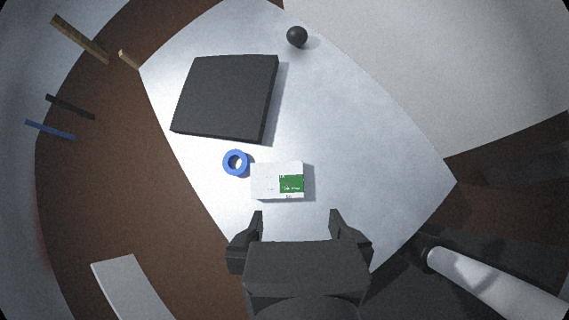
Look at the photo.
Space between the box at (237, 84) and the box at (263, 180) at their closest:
45 millimeters
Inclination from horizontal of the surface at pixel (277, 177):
0 deg
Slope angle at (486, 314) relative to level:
90 deg
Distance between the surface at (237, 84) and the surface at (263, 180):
233 millimeters
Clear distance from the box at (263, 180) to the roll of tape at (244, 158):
9 millimeters
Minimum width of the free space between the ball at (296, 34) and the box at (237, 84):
56 millimeters
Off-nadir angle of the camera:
12 deg
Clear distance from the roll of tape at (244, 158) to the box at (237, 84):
20 millimeters
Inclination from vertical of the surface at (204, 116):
90 deg
